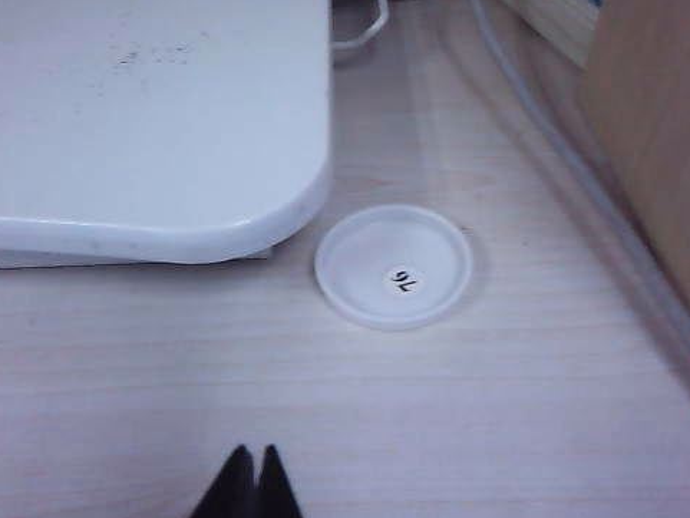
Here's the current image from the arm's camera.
[request] Quick sanity check: is the small white lid located at (393, 263) closer than 43 centimetres to the end effector tips?
[reply] yes
